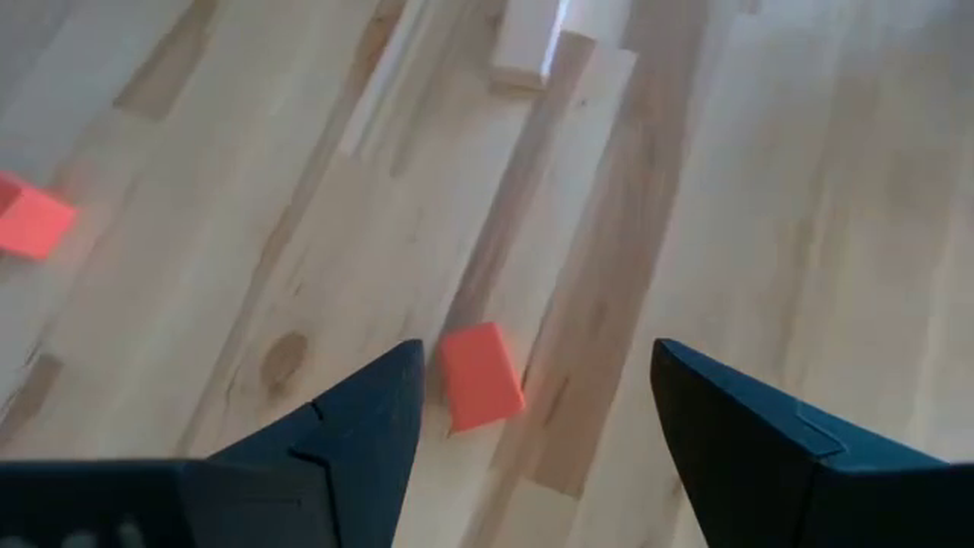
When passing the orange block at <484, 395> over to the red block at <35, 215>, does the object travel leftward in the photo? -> Yes.
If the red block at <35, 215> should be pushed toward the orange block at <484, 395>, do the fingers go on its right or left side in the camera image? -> Left.
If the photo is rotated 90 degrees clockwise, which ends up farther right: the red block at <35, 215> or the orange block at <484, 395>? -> The red block.
